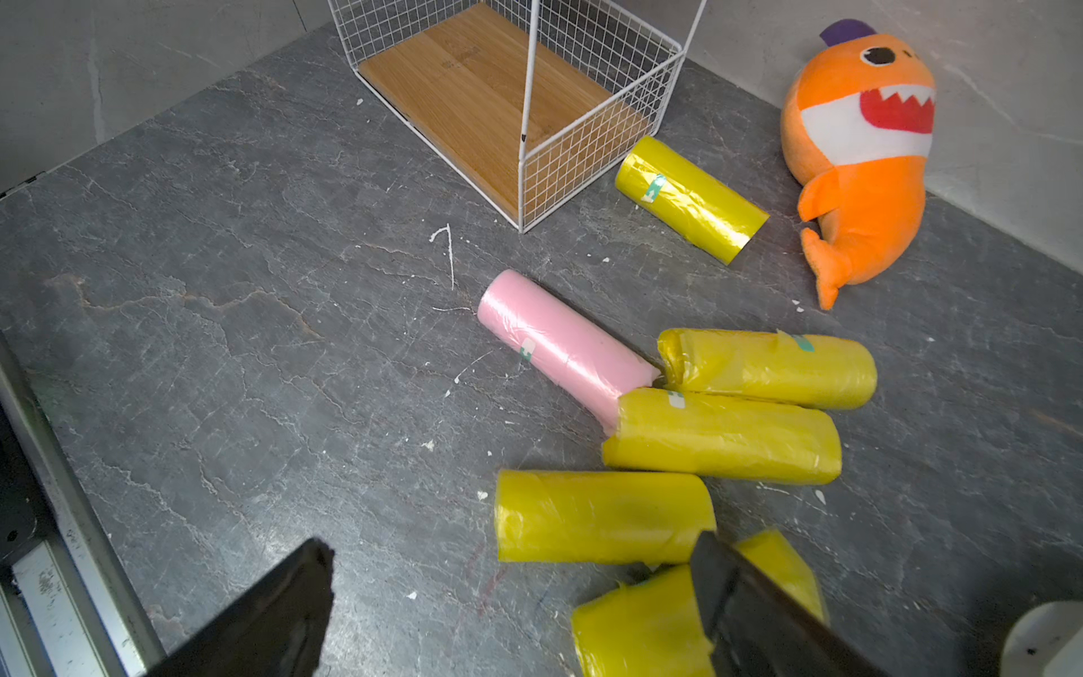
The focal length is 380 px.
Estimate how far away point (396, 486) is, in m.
0.272
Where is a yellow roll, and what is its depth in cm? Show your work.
Pixel: (607, 518)
Endpoints: (495, 515), (715, 520)
Size in the image = sqrt((715 - 495)^2 + (520 - 515)^2) = 220 px
Actual size: about 13.2 cm
Depth = focal length * actual size / size in the image = 380 * 13.2 / 220 = 22.8 cm
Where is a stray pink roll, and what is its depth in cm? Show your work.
Pixel: (584, 360)
Endpoints: (493, 282), (623, 394)
Size in the image = sqrt((623 - 493)^2 + (394 - 282)^2) = 172 px
Actual size: about 12.3 cm
Depth = focal length * actual size / size in the image = 380 * 12.3 / 172 = 27.2 cm
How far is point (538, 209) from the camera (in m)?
0.363
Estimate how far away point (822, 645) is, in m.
0.061
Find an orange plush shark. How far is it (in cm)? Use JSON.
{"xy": [859, 109], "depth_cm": 31.0}
